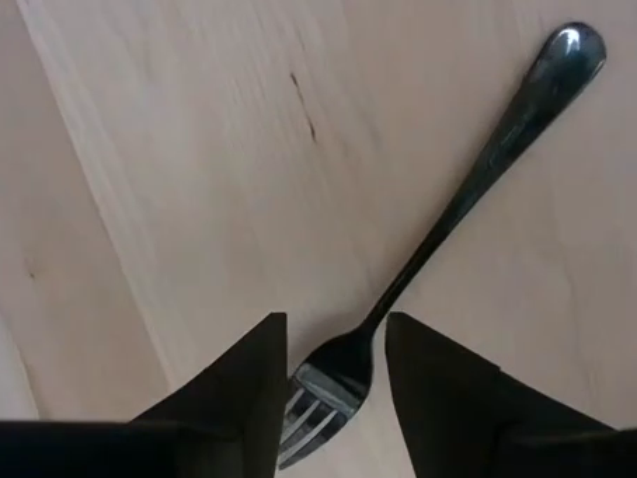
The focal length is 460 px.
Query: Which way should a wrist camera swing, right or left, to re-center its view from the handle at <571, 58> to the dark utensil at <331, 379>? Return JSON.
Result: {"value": "left"}
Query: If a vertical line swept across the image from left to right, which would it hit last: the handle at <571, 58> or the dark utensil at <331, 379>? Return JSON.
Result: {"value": "the handle"}
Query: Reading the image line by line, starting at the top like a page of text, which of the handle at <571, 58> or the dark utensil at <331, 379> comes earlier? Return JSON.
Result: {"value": "the handle"}
